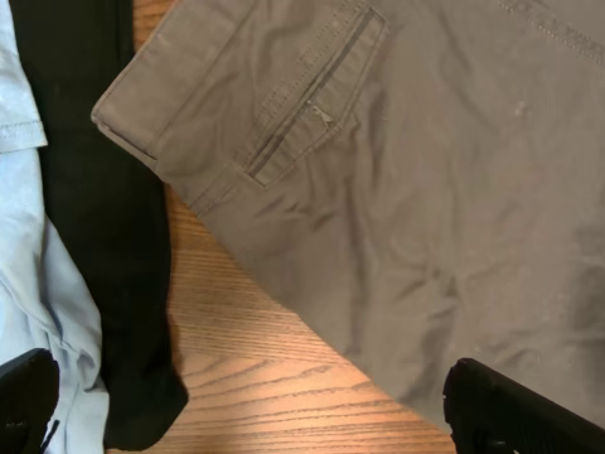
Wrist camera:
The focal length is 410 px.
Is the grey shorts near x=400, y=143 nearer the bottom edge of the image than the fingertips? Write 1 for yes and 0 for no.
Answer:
0.
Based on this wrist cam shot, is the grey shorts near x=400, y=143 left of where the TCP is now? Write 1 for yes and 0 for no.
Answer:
0
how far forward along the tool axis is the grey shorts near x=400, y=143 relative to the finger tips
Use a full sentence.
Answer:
Counting only the direction the gripper points, the grey shorts near x=400, y=143 is ahead of the jaw tips by 0.208 metres.
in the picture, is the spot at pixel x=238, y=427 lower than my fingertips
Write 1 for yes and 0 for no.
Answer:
1.
